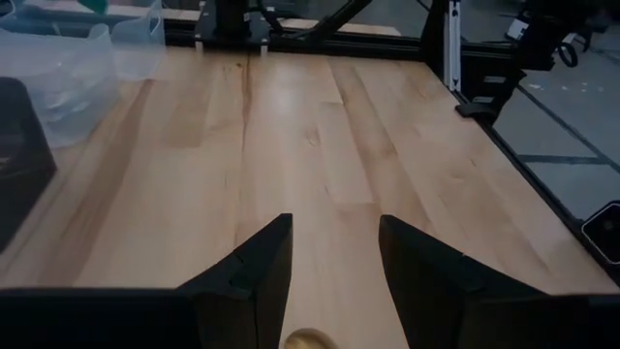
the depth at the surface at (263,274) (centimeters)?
6 cm
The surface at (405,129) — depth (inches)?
17 in
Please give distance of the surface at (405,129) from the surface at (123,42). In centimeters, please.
39 cm
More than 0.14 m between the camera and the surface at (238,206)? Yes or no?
yes
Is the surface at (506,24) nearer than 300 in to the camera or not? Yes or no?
yes
